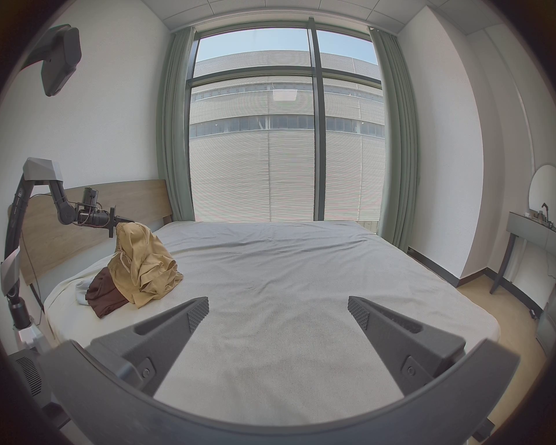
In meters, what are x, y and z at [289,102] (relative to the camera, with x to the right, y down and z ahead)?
(0.120, -1.277, 1.343)

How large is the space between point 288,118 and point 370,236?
1380 millimetres

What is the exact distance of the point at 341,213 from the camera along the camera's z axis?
152.7cm

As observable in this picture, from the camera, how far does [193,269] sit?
2.125 feet

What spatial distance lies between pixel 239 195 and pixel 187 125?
1.019 meters

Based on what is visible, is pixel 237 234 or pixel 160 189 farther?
pixel 160 189

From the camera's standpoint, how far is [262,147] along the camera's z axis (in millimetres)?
1462

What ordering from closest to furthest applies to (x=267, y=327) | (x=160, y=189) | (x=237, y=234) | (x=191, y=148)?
(x=267, y=327), (x=237, y=234), (x=160, y=189), (x=191, y=148)

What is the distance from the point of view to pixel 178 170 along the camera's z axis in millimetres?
1313

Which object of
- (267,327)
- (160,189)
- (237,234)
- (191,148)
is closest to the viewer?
(267,327)

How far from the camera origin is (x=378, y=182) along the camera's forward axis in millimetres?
1437

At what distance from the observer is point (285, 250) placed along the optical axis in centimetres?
85.3

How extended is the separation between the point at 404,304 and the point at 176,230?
5.137 ft

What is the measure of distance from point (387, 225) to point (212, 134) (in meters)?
2.139

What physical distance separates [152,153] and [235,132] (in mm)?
930

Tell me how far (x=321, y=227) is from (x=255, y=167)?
2.924 ft

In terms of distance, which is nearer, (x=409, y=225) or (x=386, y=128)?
(x=386, y=128)

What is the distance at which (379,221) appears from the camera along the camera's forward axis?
1459 mm

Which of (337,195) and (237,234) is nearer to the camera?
(237,234)

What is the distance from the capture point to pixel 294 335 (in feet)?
1.120

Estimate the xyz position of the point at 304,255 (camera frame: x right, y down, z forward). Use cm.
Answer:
(14.3, 17.9, 78.9)

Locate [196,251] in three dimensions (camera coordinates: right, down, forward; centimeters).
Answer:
(-48.5, 17.3, 82.2)

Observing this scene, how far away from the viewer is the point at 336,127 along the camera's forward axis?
1317mm
